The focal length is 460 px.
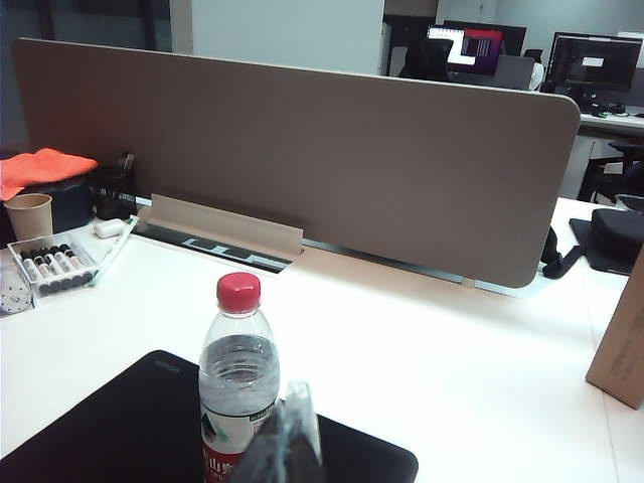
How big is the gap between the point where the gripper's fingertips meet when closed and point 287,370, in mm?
511

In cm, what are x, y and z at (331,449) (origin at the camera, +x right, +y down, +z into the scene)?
(0.4, 21.8, 47.9)

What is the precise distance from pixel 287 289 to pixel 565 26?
4.359m

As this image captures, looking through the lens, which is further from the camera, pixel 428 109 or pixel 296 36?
pixel 296 36

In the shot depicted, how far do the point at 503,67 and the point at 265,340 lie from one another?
3.700m

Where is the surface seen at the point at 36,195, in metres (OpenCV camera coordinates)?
(-0.522, -0.080, 0.825)

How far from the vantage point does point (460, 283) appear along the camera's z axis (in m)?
0.838

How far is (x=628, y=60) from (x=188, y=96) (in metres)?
3.329

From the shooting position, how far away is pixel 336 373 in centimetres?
59.1

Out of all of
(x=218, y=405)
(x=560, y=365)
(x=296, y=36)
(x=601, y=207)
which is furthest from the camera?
(x=296, y=36)

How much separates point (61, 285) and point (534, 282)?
81.6 centimetres

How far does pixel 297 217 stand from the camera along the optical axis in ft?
2.953

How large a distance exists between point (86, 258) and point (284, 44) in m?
1.434

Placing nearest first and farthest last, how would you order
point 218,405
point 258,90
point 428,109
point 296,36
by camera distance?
1. point 218,405
2. point 428,109
3. point 258,90
4. point 296,36

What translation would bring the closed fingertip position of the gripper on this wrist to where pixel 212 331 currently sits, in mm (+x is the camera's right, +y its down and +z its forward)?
(-78, 32, 252)

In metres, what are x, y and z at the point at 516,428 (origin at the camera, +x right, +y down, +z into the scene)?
(0.218, 0.217, 0.530)

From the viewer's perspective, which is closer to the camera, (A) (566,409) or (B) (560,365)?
(A) (566,409)

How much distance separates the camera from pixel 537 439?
0.517 meters

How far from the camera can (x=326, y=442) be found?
0.487 metres

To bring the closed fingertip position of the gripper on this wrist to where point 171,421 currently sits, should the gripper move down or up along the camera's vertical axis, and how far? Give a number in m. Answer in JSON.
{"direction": "down", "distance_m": 0.158}

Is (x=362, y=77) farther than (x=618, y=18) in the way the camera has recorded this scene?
No

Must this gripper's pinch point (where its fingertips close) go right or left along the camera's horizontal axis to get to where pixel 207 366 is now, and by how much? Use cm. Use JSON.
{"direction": "left", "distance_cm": 8.2}

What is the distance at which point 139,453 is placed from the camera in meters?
0.456

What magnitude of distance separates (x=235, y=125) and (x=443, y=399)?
0.600 metres

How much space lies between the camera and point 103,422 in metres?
0.489

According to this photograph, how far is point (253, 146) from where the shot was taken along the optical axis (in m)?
0.870

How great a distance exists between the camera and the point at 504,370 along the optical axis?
24.53 inches
